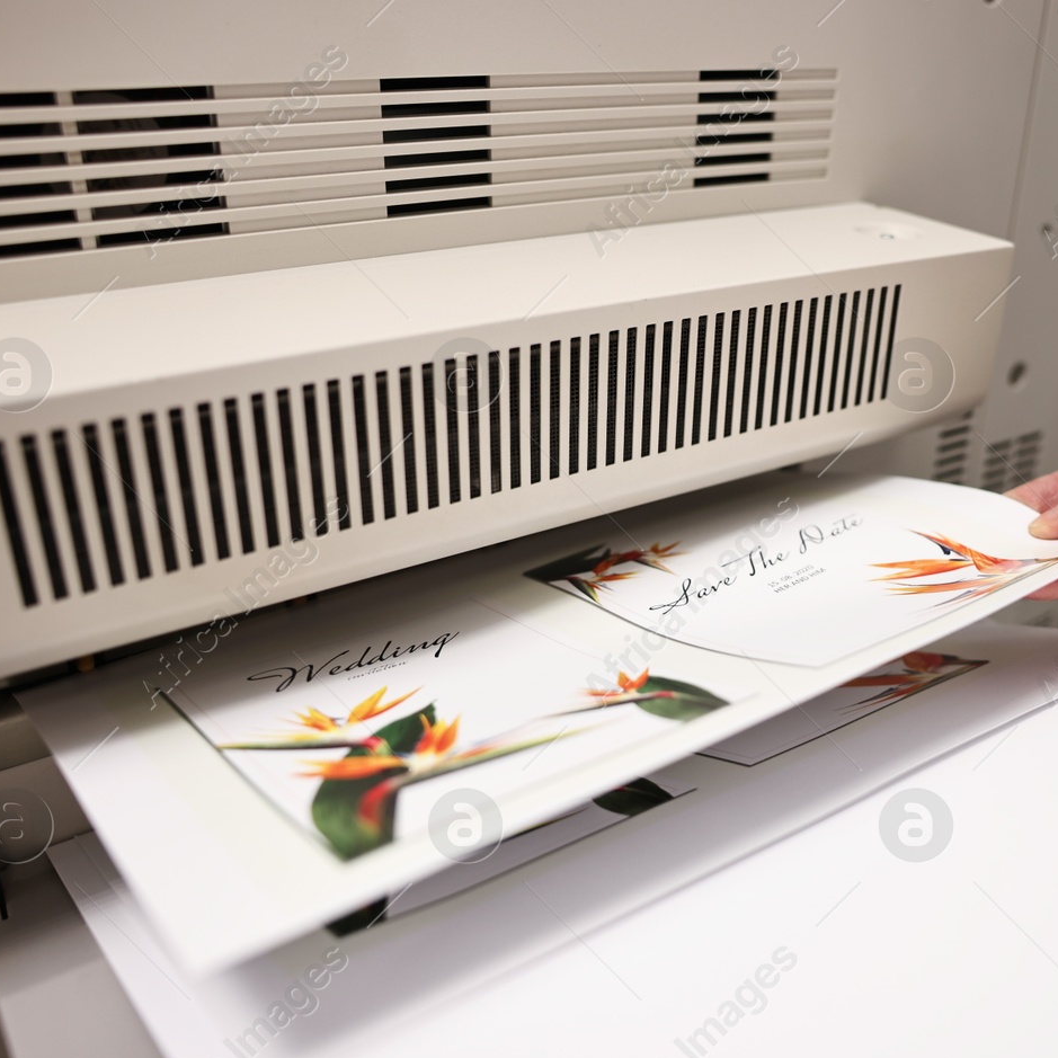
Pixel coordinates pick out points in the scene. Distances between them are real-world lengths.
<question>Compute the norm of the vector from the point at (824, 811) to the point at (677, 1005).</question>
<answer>Approximately 10.4 centimeters</answer>
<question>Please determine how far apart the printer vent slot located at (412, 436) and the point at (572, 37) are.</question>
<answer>Approximately 19.0 centimeters</answer>
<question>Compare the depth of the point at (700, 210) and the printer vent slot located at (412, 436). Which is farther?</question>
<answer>The point at (700, 210)</answer>
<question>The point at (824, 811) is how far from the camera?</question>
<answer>Approximately 46.4 centimeters</answer>
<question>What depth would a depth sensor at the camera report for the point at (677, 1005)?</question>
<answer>Approximately 38.6 centimeters</answer>
